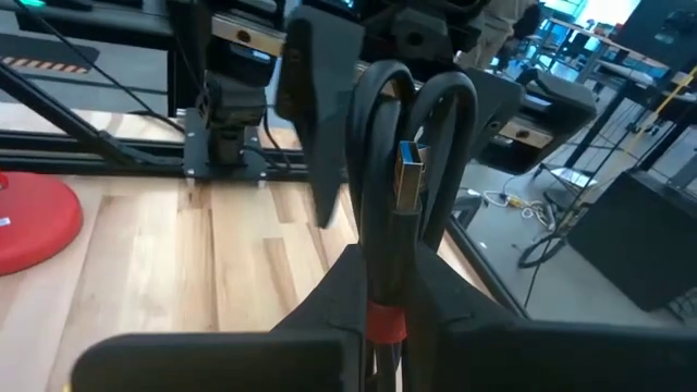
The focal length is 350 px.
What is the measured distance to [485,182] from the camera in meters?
2.784

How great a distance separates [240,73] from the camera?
0.189m

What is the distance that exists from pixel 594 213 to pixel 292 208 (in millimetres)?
2345

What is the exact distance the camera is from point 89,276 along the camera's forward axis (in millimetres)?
377

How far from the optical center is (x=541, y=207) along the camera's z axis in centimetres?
267.8

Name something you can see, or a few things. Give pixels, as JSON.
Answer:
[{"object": "red tie", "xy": [381, 322]}, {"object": "coiled black USB cable", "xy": [405, 142]}]

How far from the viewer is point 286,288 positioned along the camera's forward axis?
0.436m

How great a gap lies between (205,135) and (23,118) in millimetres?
258

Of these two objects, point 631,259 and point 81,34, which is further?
point 631,259

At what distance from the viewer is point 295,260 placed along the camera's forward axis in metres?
0.475

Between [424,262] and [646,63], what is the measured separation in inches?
126.88

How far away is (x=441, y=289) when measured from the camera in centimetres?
7.4

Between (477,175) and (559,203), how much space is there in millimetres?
636

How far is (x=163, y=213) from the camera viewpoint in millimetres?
475

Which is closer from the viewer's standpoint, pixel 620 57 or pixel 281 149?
pixel 281 149

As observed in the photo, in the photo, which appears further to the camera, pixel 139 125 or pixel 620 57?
pixel 620 57

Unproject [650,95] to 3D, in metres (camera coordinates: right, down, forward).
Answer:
(2.036, -0.687, 2.337)

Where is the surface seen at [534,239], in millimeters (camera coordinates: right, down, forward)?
(1236, 270, 2311)
